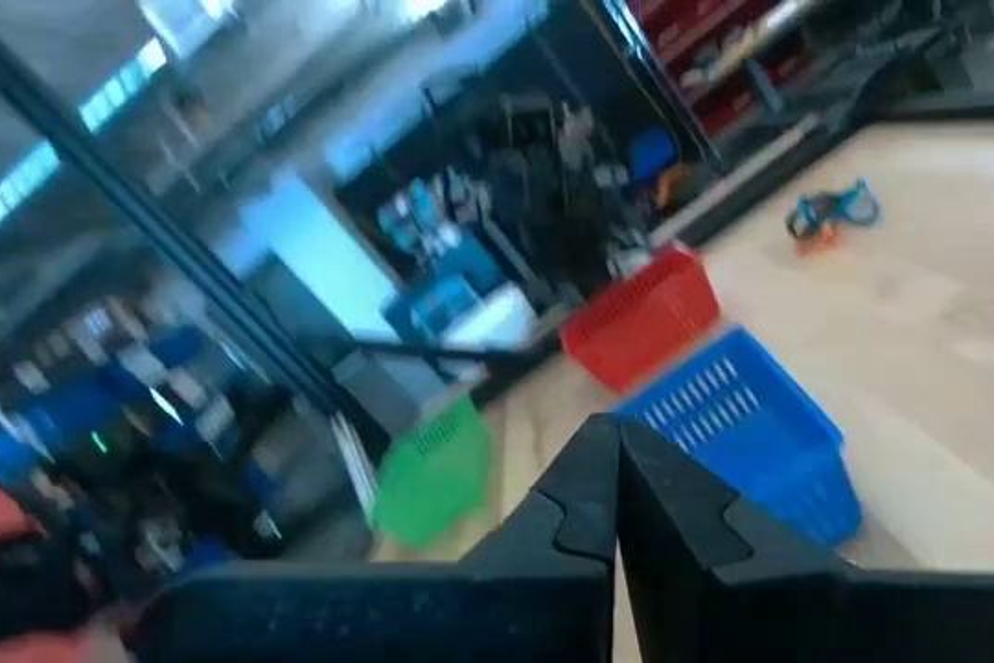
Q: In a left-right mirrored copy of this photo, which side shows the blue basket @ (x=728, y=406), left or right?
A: Left.
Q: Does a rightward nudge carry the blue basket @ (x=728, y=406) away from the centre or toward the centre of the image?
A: Away from the centre.
